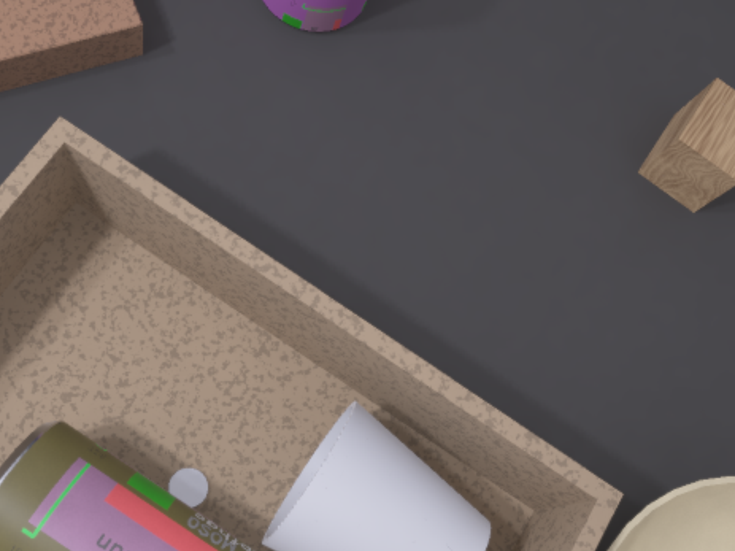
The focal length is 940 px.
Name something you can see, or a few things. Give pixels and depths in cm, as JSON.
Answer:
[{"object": "cup", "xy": [380, 520], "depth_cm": 39.3}, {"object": "coin", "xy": [189, 486], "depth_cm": 44.6}, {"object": "block", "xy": [707, 146], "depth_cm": 52.3}]

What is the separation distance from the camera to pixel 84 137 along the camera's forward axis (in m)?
0.41

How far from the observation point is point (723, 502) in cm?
47.7

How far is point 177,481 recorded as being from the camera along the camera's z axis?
44.6cm

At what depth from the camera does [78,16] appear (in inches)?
18.87

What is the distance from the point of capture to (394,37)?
0.55 m

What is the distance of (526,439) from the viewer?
1.369 ft

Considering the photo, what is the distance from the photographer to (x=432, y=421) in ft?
1.49
